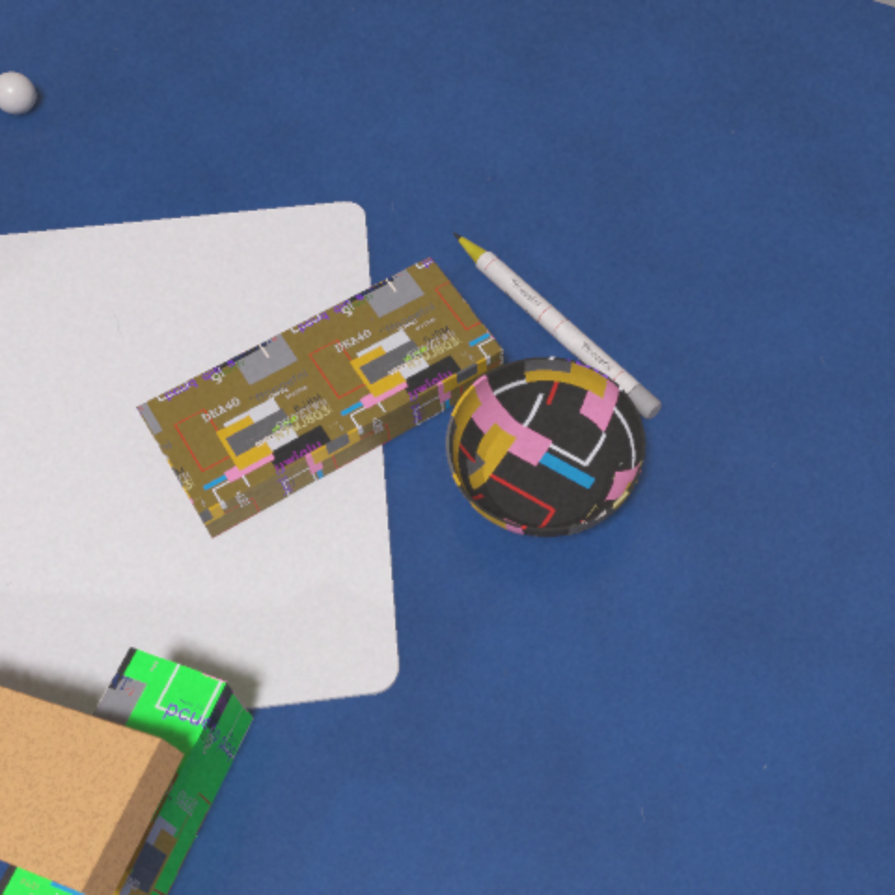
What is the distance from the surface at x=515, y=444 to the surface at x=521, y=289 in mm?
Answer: About 85 millimeters.
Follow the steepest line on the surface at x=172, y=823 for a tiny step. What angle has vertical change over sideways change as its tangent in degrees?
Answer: About 90 deg.
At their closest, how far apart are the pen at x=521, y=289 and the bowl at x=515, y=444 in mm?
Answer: About 17 millimeters.
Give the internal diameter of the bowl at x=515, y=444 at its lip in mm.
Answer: About 85 millimeters.
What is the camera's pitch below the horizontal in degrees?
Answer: About 61 deg.
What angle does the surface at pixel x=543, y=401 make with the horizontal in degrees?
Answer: About 49 deg.
